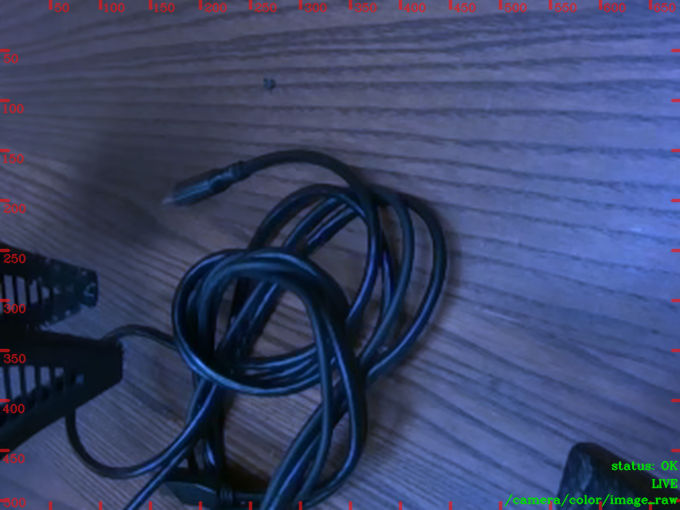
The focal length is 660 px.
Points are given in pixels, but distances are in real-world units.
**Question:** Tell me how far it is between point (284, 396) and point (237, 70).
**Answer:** About 138 millimetres

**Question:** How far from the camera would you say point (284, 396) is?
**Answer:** About 266 millimetres

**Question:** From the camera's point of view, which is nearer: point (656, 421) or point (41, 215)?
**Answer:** Point (656, 421)

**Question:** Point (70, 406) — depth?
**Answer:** About 221 millimetres

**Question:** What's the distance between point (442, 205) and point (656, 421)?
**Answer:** About 89 millimetres

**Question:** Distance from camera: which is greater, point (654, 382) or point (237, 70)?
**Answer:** Point (237, 70)

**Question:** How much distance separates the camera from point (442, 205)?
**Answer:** About 232 millimetres

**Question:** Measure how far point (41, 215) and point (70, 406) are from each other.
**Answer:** About 171 millimetres

